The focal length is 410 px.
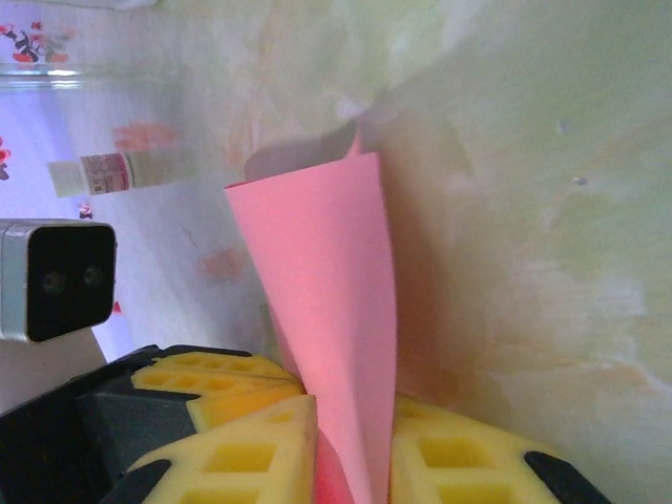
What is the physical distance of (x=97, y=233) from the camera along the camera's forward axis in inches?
6.62

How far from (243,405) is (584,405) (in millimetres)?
103

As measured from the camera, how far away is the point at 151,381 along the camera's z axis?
0.150 meters

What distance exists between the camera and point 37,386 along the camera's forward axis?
142 mm

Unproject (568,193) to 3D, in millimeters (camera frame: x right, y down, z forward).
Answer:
(34, -9, 61)

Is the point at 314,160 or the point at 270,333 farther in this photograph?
the point at 270,333

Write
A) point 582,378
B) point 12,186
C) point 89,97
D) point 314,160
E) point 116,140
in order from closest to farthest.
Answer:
point 582,378 < point 314,160 < point 116,140 < point 89,97 < point 12,186

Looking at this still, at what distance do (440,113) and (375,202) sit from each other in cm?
2.4

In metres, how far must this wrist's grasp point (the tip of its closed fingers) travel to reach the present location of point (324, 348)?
0.018

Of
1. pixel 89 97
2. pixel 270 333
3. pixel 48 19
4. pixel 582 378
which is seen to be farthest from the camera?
pixel 48 19

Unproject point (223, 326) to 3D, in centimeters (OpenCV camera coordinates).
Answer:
(-6.2, 3.9, 21.7)

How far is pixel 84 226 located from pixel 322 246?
118 millimetres

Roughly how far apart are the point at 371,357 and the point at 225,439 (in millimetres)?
35

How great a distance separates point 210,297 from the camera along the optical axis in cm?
22.3

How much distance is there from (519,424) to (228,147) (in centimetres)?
13.0

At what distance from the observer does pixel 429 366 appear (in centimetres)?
9.5

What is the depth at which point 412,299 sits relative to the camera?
0.094 m

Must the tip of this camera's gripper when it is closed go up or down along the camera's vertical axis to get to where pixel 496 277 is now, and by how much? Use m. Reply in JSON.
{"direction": "up", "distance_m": 0.032}

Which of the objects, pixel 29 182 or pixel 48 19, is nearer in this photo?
pixel 48 19

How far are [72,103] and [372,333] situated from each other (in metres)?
0.538

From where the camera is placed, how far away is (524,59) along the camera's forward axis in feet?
0.199

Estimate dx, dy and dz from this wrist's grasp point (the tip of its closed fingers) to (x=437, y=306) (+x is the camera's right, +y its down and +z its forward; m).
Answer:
(0.019, -0.025, -0.005)

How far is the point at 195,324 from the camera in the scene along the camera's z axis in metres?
0.266

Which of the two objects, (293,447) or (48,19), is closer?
(293,447)

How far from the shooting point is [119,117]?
296 millimetres

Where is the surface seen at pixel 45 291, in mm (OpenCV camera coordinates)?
(-106, 14, 147)

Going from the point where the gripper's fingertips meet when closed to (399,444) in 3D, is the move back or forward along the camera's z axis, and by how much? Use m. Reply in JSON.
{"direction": "back", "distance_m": 0.025}
